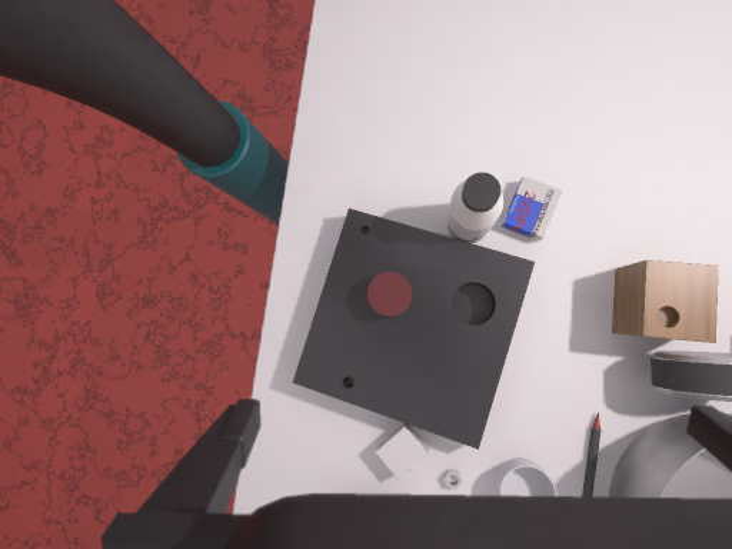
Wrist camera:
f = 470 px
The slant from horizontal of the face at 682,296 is 0 degrees.
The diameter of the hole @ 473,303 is 4.2 centimetres.
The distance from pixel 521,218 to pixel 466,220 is 9.6 centimetres.
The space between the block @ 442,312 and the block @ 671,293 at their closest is 8.5 centimetres.
